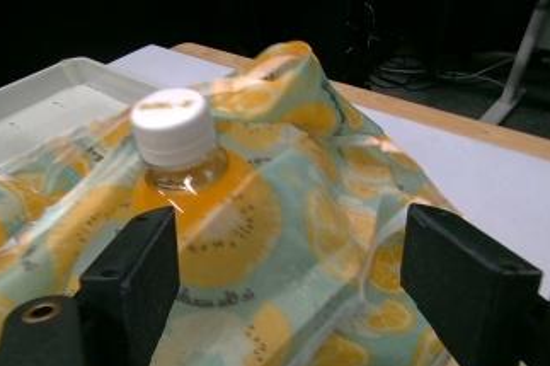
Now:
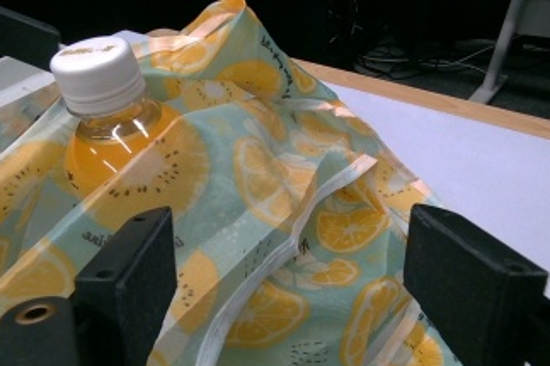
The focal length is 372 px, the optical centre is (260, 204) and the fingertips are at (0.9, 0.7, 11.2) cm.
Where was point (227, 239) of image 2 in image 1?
[298, 293]
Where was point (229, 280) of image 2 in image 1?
[300, 334]
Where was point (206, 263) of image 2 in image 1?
[277, 316]
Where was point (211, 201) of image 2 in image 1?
[282, 255]
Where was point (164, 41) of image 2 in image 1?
[224, 82]
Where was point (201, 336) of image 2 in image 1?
out of view
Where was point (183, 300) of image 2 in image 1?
[255, 354]
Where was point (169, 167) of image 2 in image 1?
[244, 222]
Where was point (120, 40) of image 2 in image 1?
[191, 90]
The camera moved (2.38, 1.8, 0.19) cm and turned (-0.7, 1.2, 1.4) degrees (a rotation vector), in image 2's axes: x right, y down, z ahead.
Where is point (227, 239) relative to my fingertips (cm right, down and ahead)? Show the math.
In image 1: (298, 293)
Lens distortion: small
Without the rotation = (298, 293) rotated by (0.7, -1.2, -1.4) degrees = (292, 287)
Disparity in x = 292 - 227 = 65 px
Pixels from centre = 292 - 260 = 32 px
Depth = (focal length · move right - pixels from centre · move ahead) / disparity = (372 · 2.38 - 32 · 0.19) / 65 = (885.36 - 6.08) / 65 = 879.28 / 65 = 13.5 cm
Right of the camera = (x - centre x) · depth / focal length = (227 - 260) · 13.5 / 372 = -1.2 cm
Down from the camera = (y - centre y) · depth / focal length = (239 - 204) · 13.5 / 372 = 1.3 cm
Offset = (right, down, depth) - fingertips = (-1.2, 1.3, 13.5) - (0.9, 0.7, 11.2) = (-2.1, 0.6, 2.3) cm
Between the fingers? no
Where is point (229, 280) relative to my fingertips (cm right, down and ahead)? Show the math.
In image 1: (300, 334)
Lens distortion: small
Without the rotation = (300, 334) rotated by (0.7, -1.2, -1.4) degrees = (295, 328)
Disparity in x = 295 - 229 = 66 px
Pixels from centre = 295 - 260 = 35 px
Depth = (focal length · move right - pixels from centre · move ahead) / disparity = (372 · 2.38 - 35 · 0.19) / 66 = (885.36 - 6.65) / 66 = 878.71 / 66 = 13.3 cm
Right of the camera = (x - centre x) · depth / focal length = (229 - 260) · 13.3 / 372 = -1.1 cm
Down from the camera = (y - centre y) · depth / focal length = (280 - 204) · 13.3 / 372 = 2.7 cm
Offset = (right, down, depth) - fingertips = (-1.1, 2.7, 13.3) - (0.9, 0.7, 11.2) = (-2.0, 2.0, 2.1) cm
Between the fingers? no
